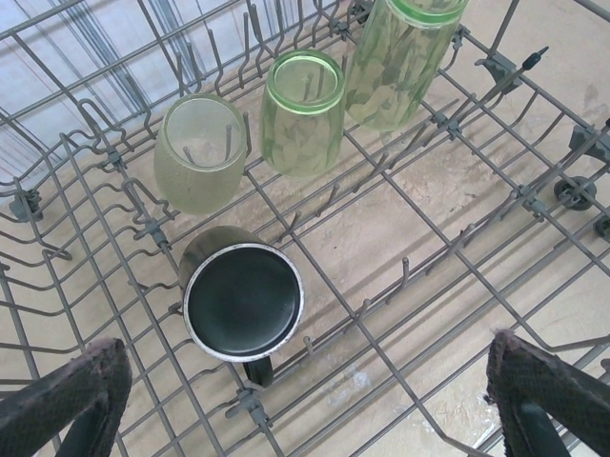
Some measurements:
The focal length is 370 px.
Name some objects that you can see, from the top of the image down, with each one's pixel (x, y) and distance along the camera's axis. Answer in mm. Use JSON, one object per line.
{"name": "green drinking glass", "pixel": [401, 48], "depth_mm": 281}
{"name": "green drinking glass", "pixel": [302, 107], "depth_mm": 288}
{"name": "green drinking glass", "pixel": [201, 145], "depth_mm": 255}
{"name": "gray metal dish rack", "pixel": [98, 228], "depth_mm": 410}
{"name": "black mug", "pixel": [243, 297], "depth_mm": 244}

